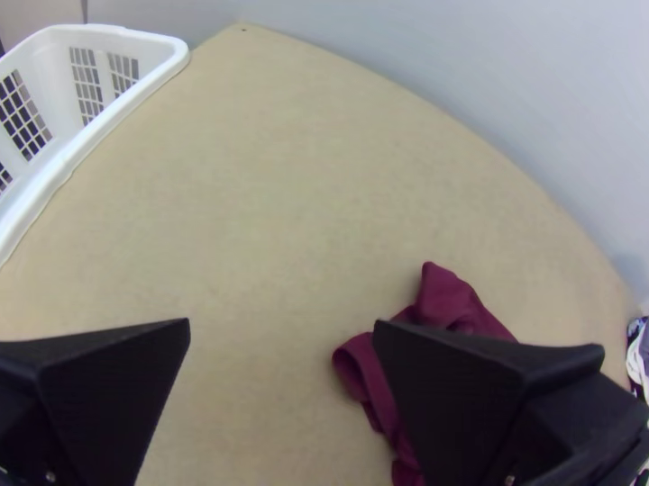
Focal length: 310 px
Prompt: Please report the distance between the lens and the t-shirt at (456, 301). Report lengths in centimetres. Reply in plain English.
Response: The t-shirt at (456, 301) sits about 23.7cm away.

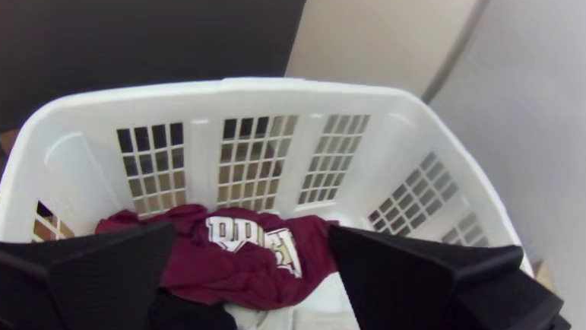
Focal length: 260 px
Prompt: Please report the distance between the lens and the white slatted plastic basket at (132, 95). Report lengths in centimetres. Reply in plain English.
Response: The white slatted plastic basket at (132, 95) sits about 22.1cm away.

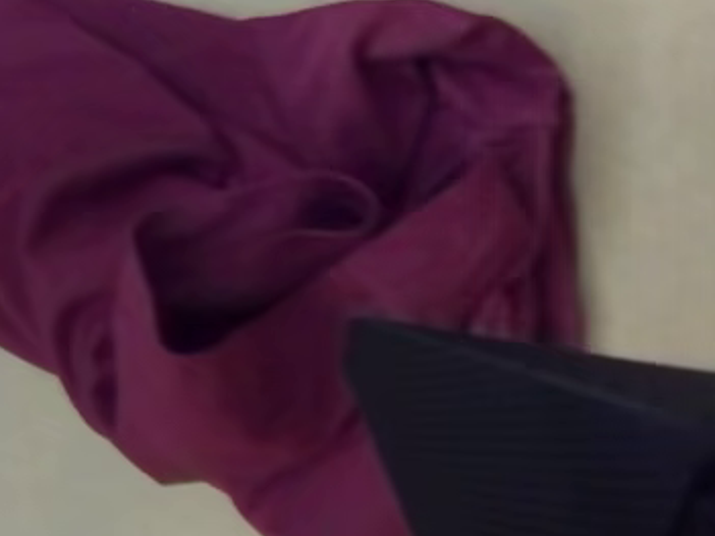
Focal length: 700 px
Prompt: Please report the distance between the lens and the spot at pixel (92, 68). Report lengths in centimetres. Reply in plain English.
Response: The spot at pixel (92, 68) sits about 26.4cm away.

